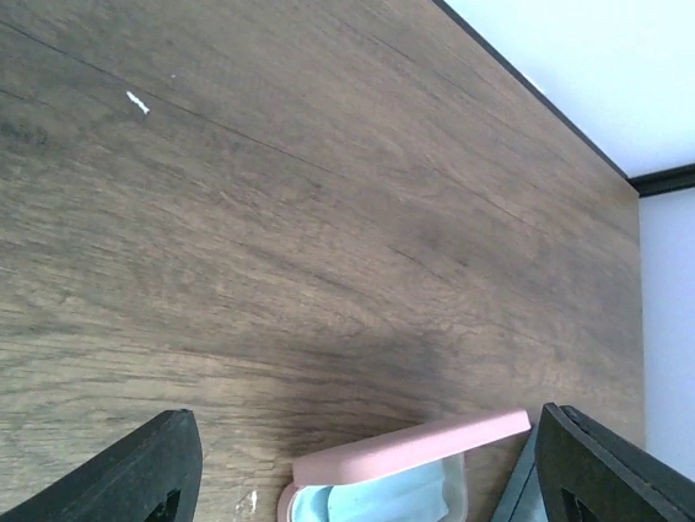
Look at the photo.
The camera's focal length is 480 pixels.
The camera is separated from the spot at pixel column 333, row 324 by 33.4 cm.
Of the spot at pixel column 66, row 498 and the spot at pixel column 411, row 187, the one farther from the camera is the spot at pixel column 411, row 187.
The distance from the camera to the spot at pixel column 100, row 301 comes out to 24.3 cm.
